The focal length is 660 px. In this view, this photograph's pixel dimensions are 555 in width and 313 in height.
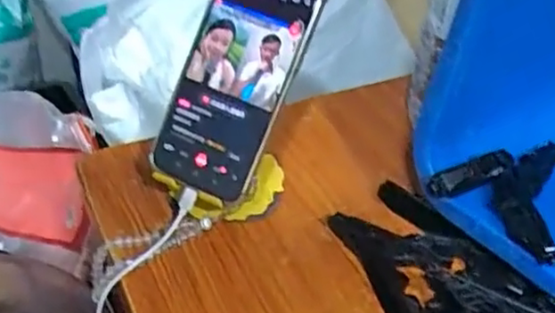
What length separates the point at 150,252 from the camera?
0.461 metres

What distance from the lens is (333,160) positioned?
552 millimetres

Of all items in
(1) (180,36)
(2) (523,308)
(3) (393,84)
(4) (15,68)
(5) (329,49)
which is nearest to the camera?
(2) (523,308)

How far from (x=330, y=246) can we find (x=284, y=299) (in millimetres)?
61

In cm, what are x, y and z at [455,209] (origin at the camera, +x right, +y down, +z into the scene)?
(11.7, 3.5, 43.7)

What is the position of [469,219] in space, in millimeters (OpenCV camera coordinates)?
(126, 42, 437)

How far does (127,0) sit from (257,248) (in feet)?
1.992

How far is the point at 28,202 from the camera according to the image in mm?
878

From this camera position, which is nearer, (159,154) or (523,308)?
(523,308)

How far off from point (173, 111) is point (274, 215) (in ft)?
0.364

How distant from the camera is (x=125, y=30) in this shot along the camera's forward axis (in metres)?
0.868

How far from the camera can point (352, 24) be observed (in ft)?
2.806

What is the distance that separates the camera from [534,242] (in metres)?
0.407

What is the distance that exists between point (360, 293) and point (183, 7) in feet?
2.079

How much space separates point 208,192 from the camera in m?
0.473

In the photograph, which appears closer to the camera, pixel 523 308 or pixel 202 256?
pixel 523 308

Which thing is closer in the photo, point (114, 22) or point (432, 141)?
point (432, 141)

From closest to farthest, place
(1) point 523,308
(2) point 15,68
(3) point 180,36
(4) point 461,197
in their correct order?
(1) point 523,308 → (4) point 461,197 → (3) point 180,36 → (2) point 15,68

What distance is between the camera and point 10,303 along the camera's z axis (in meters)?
0.767

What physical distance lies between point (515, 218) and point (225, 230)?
20.0 cm

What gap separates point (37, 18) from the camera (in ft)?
3.631

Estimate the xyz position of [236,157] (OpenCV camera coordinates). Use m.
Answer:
(-0.029, 0.001, 0.465)

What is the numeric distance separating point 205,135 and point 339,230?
121 millimetres
